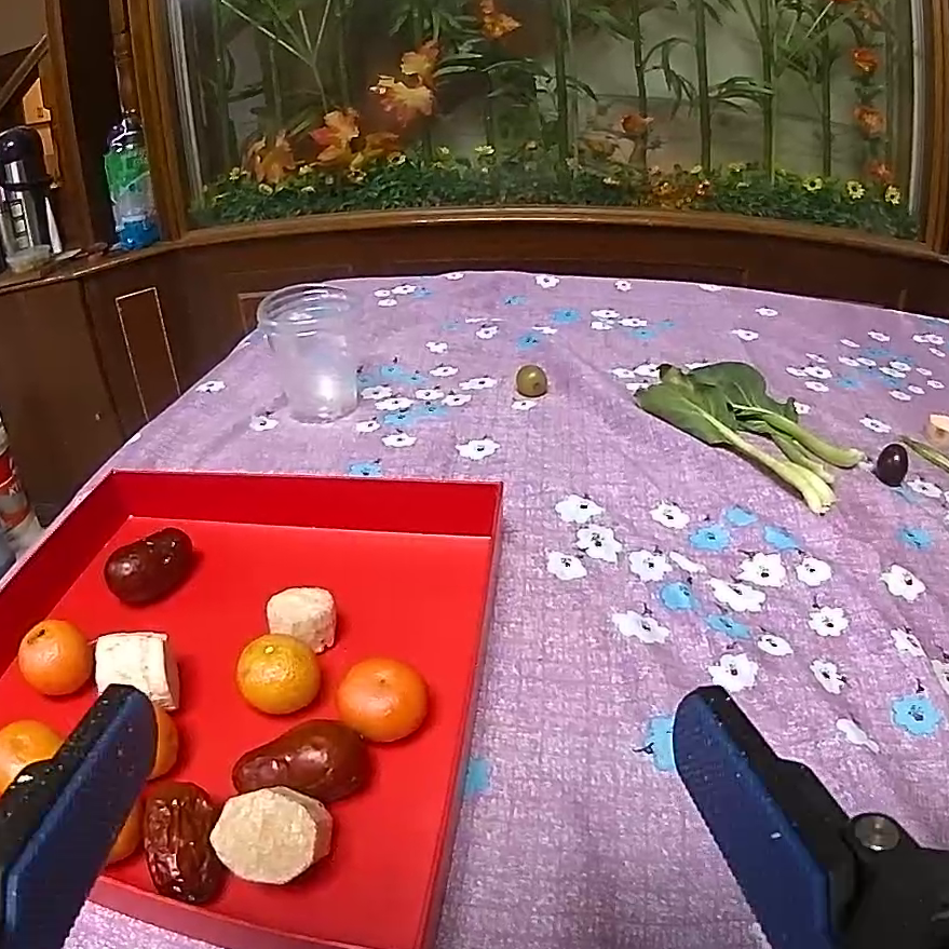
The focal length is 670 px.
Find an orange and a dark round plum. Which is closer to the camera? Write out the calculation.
Orange: at (278, 668), depth ≈ 24.5 cm
Dark round plum: at (890, 469), depth ≈ 35.3 cm
Compare the depths: 24.5 < 35.3
Closer: orange
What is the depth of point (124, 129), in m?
1.233
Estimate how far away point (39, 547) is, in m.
0.309
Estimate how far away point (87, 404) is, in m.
1.487
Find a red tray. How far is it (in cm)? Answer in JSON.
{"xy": [404, 556], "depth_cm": 33.8}
